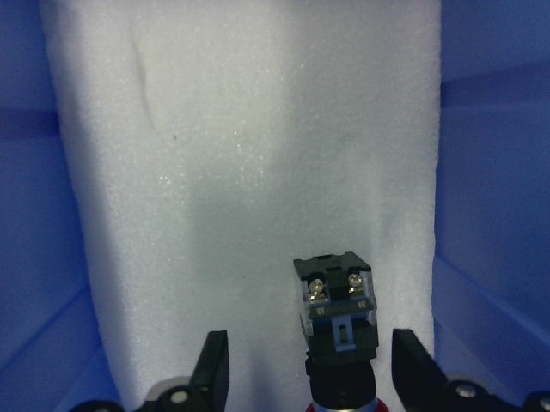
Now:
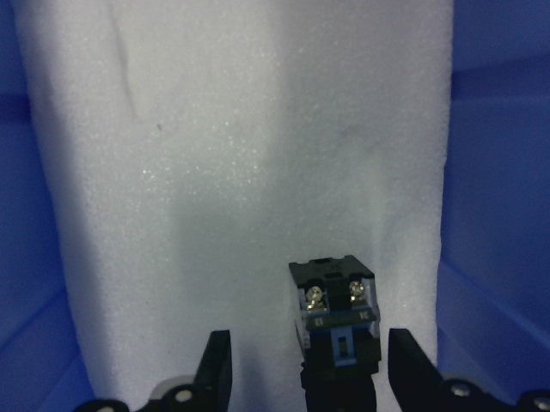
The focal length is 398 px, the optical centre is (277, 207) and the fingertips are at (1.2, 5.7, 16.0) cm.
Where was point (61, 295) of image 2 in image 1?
[85, 292]
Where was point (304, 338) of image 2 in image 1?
[307, 327]
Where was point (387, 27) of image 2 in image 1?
[380, 43]
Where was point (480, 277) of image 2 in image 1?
[474, 272]
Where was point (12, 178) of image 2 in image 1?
[43, 186]
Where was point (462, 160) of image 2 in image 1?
[454, 163]
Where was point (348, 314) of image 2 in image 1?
[347, 304]
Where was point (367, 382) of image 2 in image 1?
[366, 367]
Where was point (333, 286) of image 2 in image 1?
[333, 278]
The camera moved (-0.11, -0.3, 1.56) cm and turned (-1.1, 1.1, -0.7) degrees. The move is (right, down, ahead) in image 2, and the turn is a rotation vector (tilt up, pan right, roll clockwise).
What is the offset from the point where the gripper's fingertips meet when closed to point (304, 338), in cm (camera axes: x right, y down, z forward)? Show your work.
Match in image 1: (307, 327)
Lens distortion: small
Without the rotation = (307, 327) rotated by (1.1, -1.1, 0.7) degrees = (298, 319)
Disparity in y = 319 - 338 = -19 px
Pixels from centre = 319 - 207 = 112 px
Depth = (focal length * move down - pixels from centre * move ahead) / disparity = (398 * (-0.3) - 112 * 1.56) / (-19) = (-119.4 - 174.72) / (-19) = -294.12 / (-19) = 15.5 cm
Right of the camera = (x - centre x) * depth / focal length = (304 - 277) * 15.5 / 398 = 1.1 cm
Down from the camera = (y - centre y) * depth / focal length = (338 - 207) * 15.5 / 398 = 5.1 cm
From the fingertips = (right, down, depth) - fingertips = (1.1, 5.1, 15.5) - (1.2, 5.7, 16.0) = (-0.1, -0.6, -0.5) cm
Would the fingertips close on that exact spot? yes
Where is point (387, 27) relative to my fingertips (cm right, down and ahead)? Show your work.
Match in image 1: (380, 43)
Lens distortion: small
Without the rotation = (380, 43) rotated by (1.1, -1.1, 0.7) degrees = (375, 36)
Disparity in x = 375 - 387 = -12 px
Pixels from centre = 375 - 277 = 98 px
Depth = (focal length * move right - pixels from centre * move ahead) / disparity = (398 * (-0.11) - 98 * 1.56) / (-12) = (-43.78 - 152.88) / (-12) = -196.66 / (-12) = 16.4 cm
Right of the camera = (x - centre x) * depth / focal length = (387 - 277) * 16.4 / 398 = 4.5 cm
Down from the camera = (y - centre y) * depth / focal length = (27 - 207) * 16.4 / 398 = -7.4 cm
From the fingertips = (right, down, depth) - fingertips = (4.5, -7.4, 16.4) - (1.2, 5.7, 16.0) = (3.3, -13.1, 0.4) cm
Would the fingertips close on that exact spot? no
